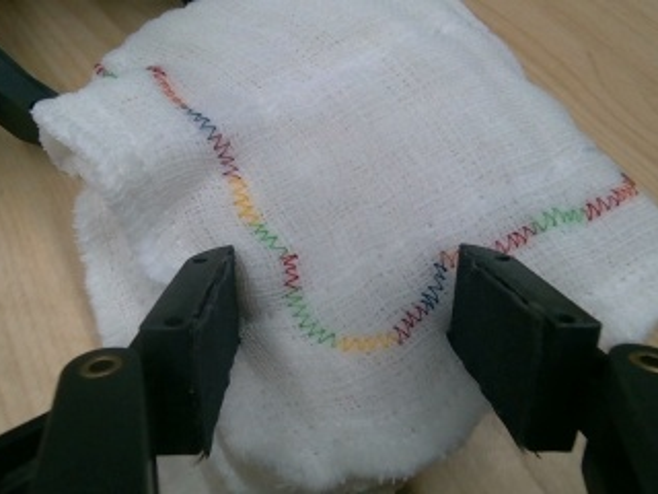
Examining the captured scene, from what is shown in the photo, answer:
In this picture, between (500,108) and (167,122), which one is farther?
(500,108)

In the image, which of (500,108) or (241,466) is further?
(500,108)

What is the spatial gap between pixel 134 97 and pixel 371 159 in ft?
0.179

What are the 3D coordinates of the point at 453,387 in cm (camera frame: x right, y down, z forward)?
(2.6, 2.9, 9.4)

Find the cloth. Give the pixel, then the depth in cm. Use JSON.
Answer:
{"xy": [356, 186], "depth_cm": 10.2}

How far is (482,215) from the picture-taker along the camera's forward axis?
105 mm

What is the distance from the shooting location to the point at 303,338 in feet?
0.302

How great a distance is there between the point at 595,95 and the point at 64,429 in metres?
0.188

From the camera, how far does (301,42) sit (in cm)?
11.7

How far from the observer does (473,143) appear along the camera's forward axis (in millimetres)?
111

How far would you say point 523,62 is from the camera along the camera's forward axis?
0.170m

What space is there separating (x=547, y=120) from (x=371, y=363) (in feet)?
0.272

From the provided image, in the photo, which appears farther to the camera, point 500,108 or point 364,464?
point 500,108

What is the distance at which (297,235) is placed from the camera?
0.097 meters

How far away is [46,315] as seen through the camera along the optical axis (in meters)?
0.111

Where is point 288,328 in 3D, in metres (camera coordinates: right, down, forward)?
(-0.008, 0.017, 0.093)

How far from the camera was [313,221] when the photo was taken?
0.099 meters

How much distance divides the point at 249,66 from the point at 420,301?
0.227 ft
